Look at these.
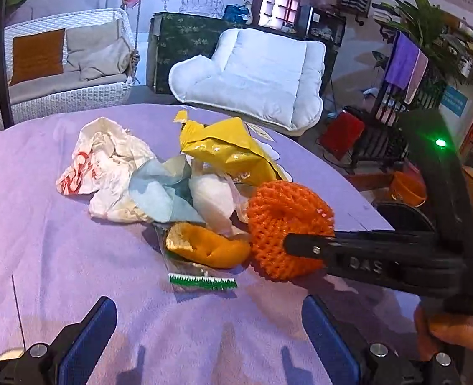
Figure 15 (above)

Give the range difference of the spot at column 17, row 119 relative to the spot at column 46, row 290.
~70.2cm
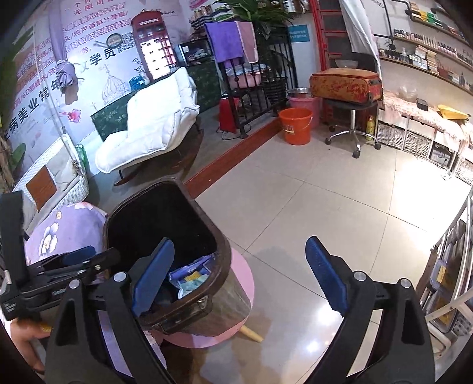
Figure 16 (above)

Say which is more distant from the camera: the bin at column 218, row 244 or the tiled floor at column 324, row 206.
the tiled floor
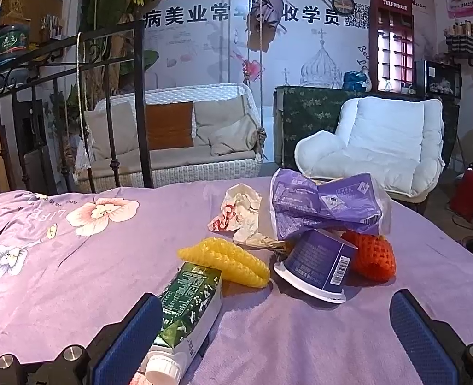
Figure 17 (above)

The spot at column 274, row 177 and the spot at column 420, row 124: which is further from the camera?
the spot at column 420, row 124
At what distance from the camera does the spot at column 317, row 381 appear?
~17.7cm
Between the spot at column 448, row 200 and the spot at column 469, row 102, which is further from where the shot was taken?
the spot at column 469, row 102
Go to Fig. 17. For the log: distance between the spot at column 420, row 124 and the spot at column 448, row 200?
~59.8cm
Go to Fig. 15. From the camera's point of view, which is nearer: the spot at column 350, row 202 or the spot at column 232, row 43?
the spot at column 350, row 202
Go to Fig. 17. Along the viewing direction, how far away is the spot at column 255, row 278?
~28.2cm
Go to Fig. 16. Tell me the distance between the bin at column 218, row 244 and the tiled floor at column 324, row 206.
~85.4cm
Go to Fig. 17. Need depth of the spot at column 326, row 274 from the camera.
~26.7cm
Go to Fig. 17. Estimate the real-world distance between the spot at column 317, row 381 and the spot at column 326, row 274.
~11.5cm
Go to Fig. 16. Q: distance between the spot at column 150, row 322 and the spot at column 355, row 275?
~20.8cm
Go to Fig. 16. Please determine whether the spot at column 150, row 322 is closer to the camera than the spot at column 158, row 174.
yes
